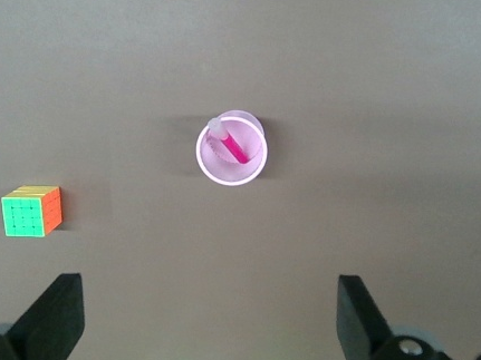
- Verify: TCP axis passes within 2 cm of the pink marker. Answer yes or no.
- No.
- distance from camera to the pink marker? Roughly is fine. Tell me briefly.
- The camera is 56 cm from the pink marker.
